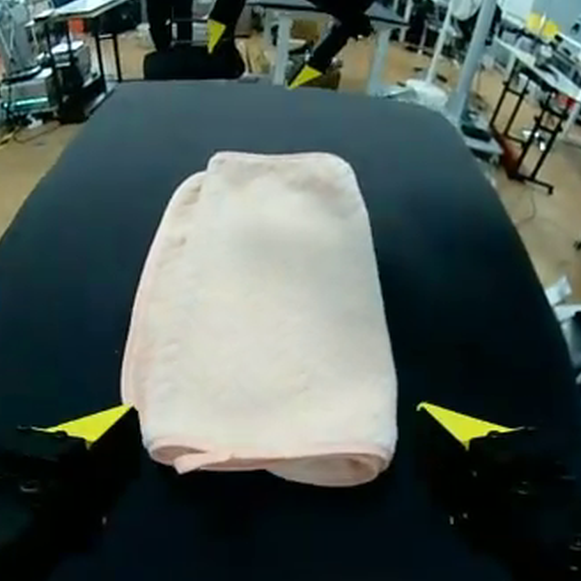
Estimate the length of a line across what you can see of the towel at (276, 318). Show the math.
True size ≈ 21.5 cm
Edges: (131, 316), (384, 321)
Size in the image = √((384 - 131)² + (321 - 316)²) = 253 px
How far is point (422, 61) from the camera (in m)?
3.041
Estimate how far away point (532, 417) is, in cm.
27.6
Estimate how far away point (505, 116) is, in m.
2.359
